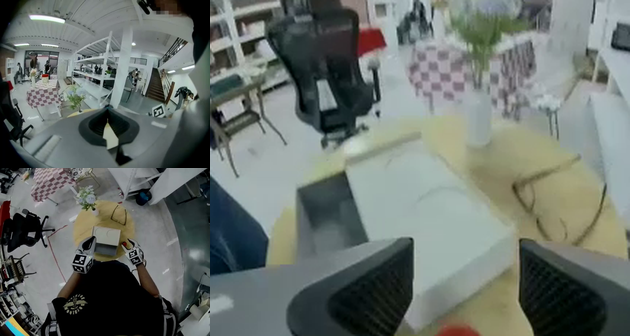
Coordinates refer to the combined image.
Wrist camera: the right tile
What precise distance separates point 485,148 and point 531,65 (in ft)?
5.43

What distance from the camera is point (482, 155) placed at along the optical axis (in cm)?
44.1

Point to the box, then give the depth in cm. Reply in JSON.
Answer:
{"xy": [425, 205], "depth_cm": 27.5}

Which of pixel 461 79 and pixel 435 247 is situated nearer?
pixel 435 247

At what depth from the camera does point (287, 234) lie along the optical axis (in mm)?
363

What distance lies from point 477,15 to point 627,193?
4.001ft

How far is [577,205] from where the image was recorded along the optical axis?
306 mm

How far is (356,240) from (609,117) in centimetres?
211.8

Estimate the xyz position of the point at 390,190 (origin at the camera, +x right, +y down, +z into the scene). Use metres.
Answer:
(-0.040, 0.030, 0.303)

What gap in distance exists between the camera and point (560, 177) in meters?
0.35

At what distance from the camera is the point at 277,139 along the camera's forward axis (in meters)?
2.19

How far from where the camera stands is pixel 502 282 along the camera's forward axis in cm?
24.4

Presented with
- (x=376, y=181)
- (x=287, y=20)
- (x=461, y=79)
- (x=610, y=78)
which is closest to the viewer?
(x=376, y=181)

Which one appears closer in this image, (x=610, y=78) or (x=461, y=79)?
(x=461, y=79)

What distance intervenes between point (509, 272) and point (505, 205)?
0.390 feet

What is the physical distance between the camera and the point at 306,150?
1964 millimetres

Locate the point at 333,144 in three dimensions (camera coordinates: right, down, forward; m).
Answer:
(-0.775, -0.198, 1.956)

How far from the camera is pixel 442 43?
1.27 m
